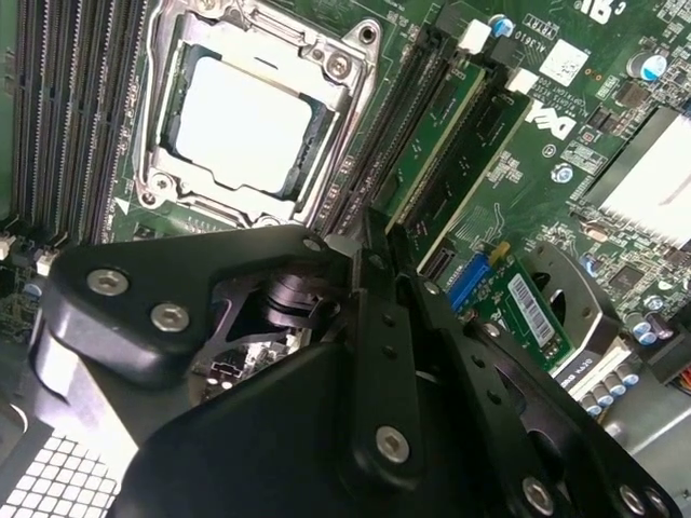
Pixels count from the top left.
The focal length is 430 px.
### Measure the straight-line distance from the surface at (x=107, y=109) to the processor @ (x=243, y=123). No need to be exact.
Approximately 2 inches.

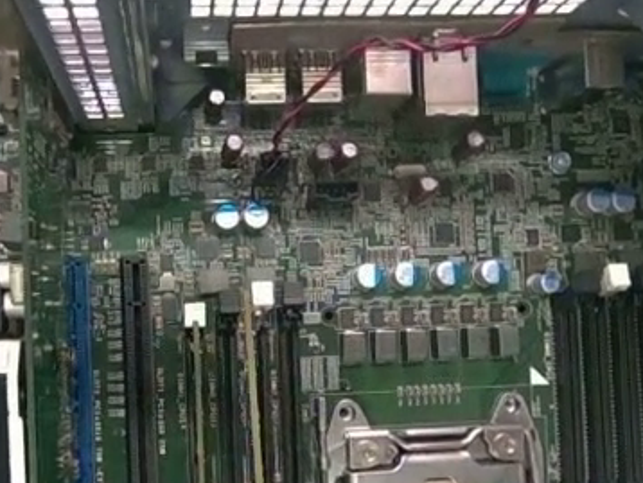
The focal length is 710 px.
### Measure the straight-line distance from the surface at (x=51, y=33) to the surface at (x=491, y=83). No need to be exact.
Approximately 6 inches.

